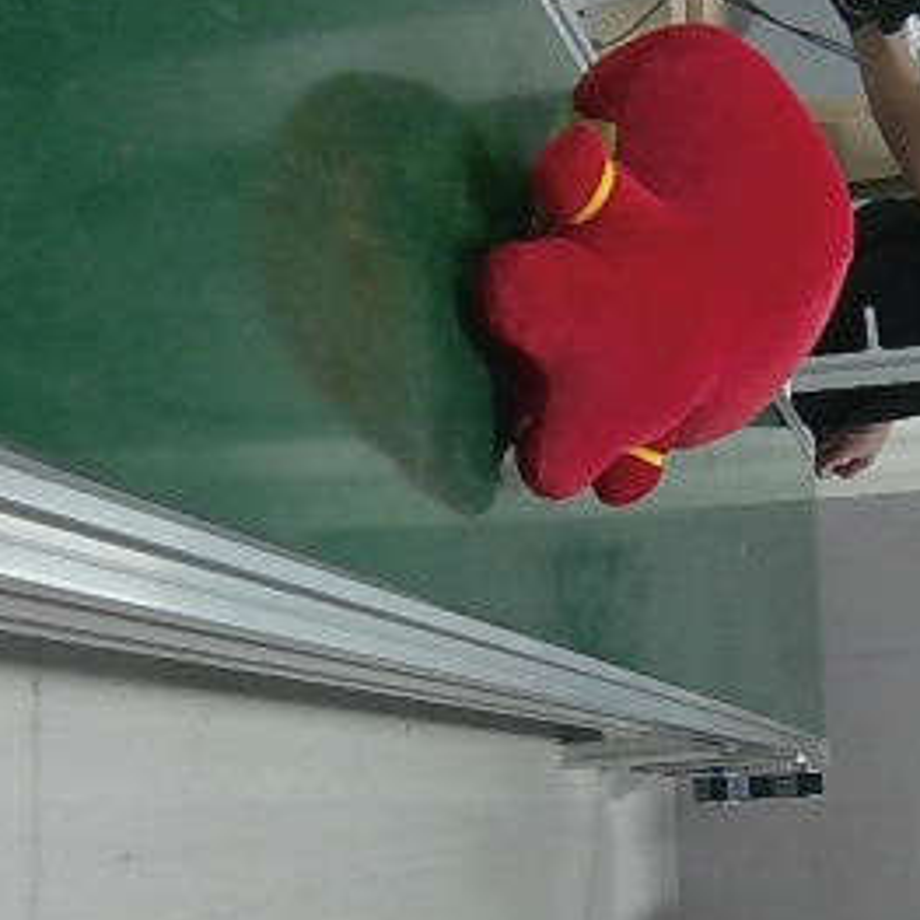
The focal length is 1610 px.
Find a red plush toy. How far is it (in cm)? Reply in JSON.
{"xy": [669, 299], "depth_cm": 53.0}
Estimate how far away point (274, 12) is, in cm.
37.6
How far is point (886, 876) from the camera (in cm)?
169.2
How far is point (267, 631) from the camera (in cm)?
35.4
